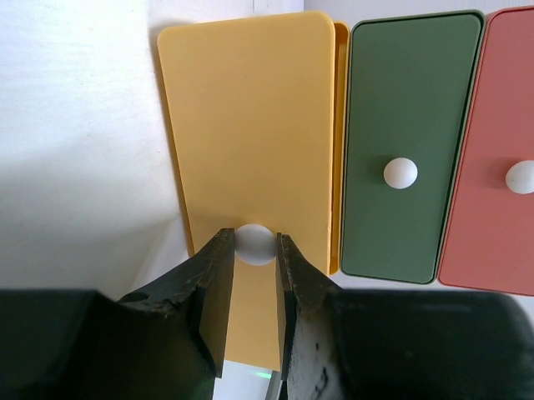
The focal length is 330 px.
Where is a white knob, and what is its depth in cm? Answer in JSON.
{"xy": [401, 170], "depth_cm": 21.3}
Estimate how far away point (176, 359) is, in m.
0.06
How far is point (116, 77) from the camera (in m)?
0.11
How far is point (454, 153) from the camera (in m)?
0.21
